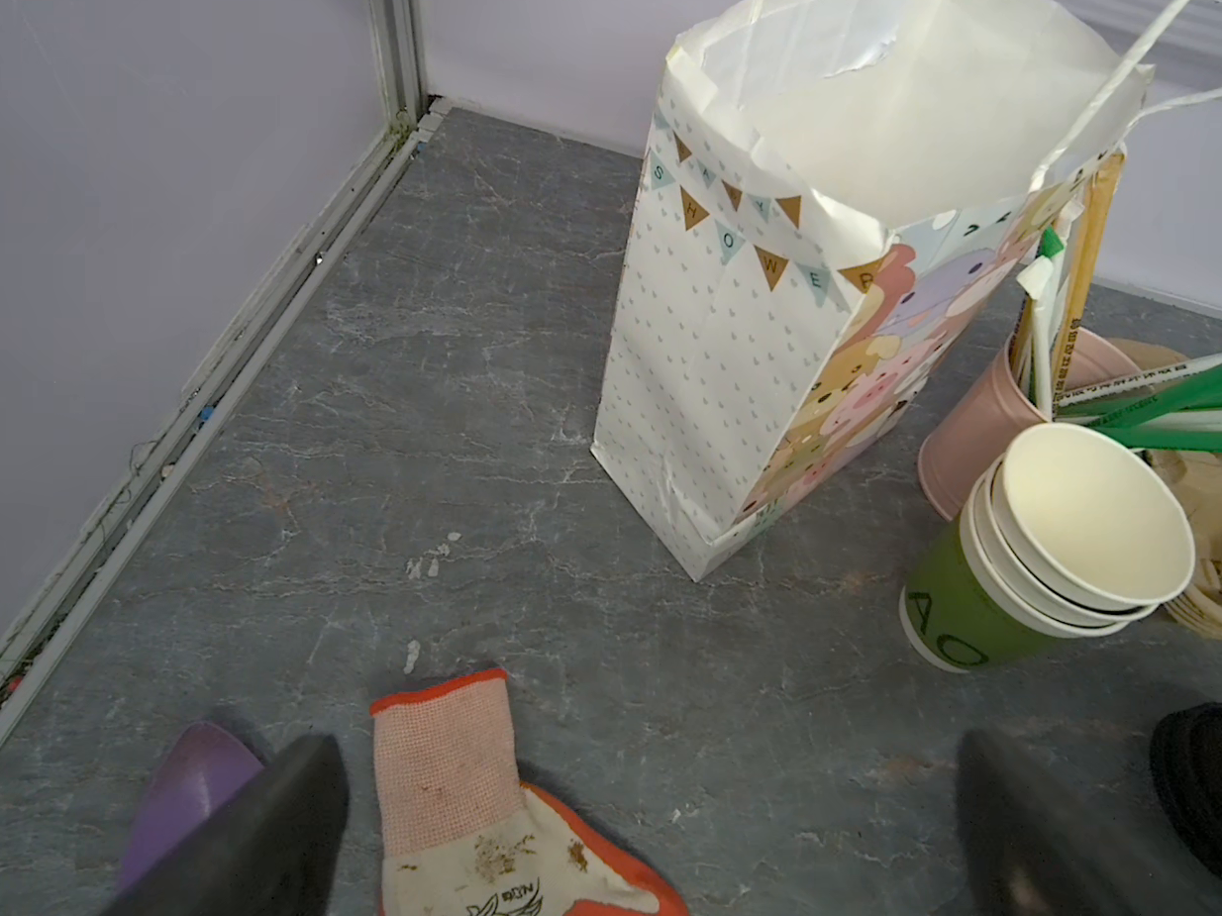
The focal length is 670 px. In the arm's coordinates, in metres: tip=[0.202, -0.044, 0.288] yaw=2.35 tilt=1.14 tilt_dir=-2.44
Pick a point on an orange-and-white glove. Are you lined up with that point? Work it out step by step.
Orange-and-white glove: pixel (495, 881)
Where the gripper would land, going straight down: (534, 893)
Offset right in the picture ≈ -0.018 m
Offset up in the picture ≈ 0.005 m
Picture right, in the arm's axes = (cos(yaw), sin(yaw)) = (cos(2.35), sin(2.35)) = (-0.703, 0.711)
Picture up, in the arm's axes = (-sin(yaw), cos(yaw)) = (-0.711, -0.703)
Move = offset right × picture right + offset up × picture up = -0.018 × (-0.703, 0.711) + 0.005 × (-0.711, -0.703) = (0.009, -0.016) m
Target = tip + move = (0.202, -0.044) + (0.009, -0.016) = (0.211, -0.060) m
Distance to move = √(0.009² + (-0.016)²) = 0.018 m
Lined up (within 0.02 m)? 0.018 < 0.02, so yes
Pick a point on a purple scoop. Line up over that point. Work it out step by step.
Purple scoop: pixel (204, 769)
Where the gripper would land, going straight down: (534, 893)
Offset right in the picture ≈ -0.157 m
Offset up in the picture ≈ 0.044 m
Picture right, in the arm's axes = (cos(yaw), sin(yaw)) = (cos(2.35), sin(2.35)) = (-0.703, 0.711)
Picture up, in the arm's axes = (-sin(yaw), cos(yaw)) = (-0.711, -0.703)
Move = offset right × picture right + offset up × picture up = -0.157 × (-0.703, 0.711) + 0.044 × (-0.711, -0.703) = (0.079, -0.143) m
Target = tip + move = (0.202, -0.044) + (0.079, -0.143) = (0.281, -0.187) m
Distance to move = √(0.079² + (-0.143)²) = 0.163 m
Lined up before moving (within 0.02 m)? 0.163 ≥ 0.02, so no
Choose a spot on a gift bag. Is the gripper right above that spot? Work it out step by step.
Gift bag: pixel (891, 114)
Where the gripper would land, going straight down: (534, 893)
Offset right in the picture ≈ 0.174 m
Offset up in the picture ≈ 0.355 m
Picture right, in the arm's axes = (cos(yaw), sin(yaw)) = (cos(2.35), sin(2.35)) = (-0.703, 0.711)
Picture up, in the arm's axes = (-sin(yaw), cos(yaw)) = (-0.711, -0.703)
Move = offset right × picture right + offset up × picture up = 0.174 × (-0.703, 0.711) + 0.355 × (-0.711, -0.703) = (-0.375, -0.126) m
Target = tip + move = (0.202, -0.044) + (-0.375, -0.126) = (-0.173, -0.170) m
Distance to move = √((-0.375)² + (-0.126)²) = 0.396 m
Lined up (within 0.02 m)? 0.396 ≥ 0.02, so no
